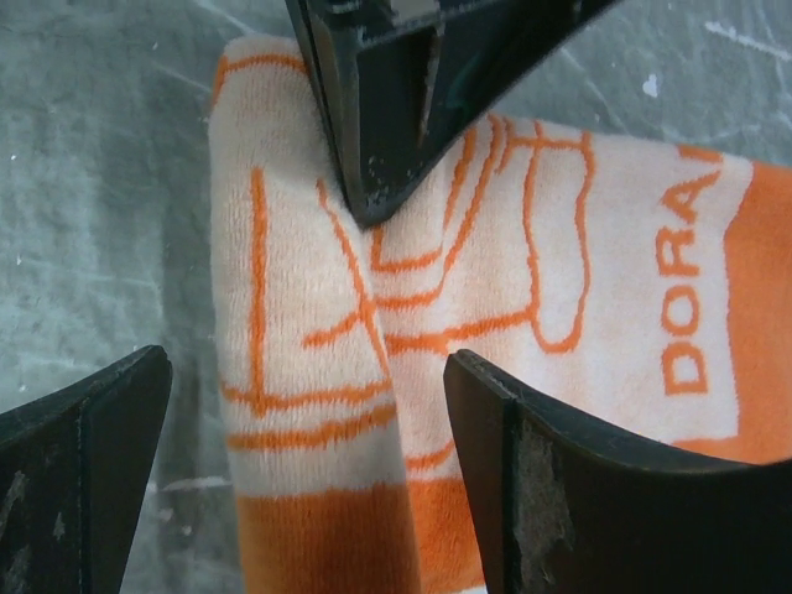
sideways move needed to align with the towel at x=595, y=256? right by 11.8 centimeters
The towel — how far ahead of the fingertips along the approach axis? 7.4 centimeters
